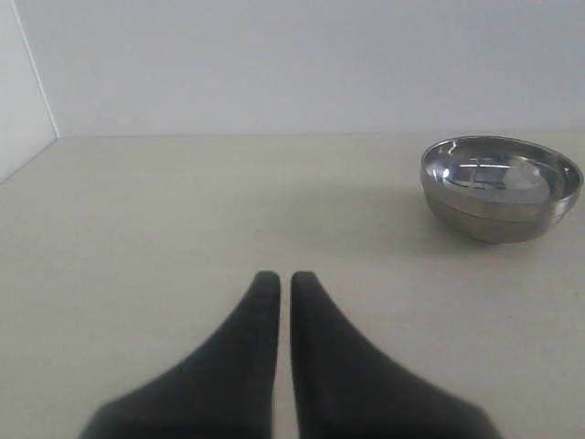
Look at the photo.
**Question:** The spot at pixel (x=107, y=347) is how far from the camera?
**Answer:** 35.6 cm

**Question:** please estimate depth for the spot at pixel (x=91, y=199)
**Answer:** 55.3 cm

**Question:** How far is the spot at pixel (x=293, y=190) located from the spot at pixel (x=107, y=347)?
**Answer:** 26.6 cm

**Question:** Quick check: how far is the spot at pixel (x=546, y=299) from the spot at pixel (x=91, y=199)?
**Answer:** 49.2 cm

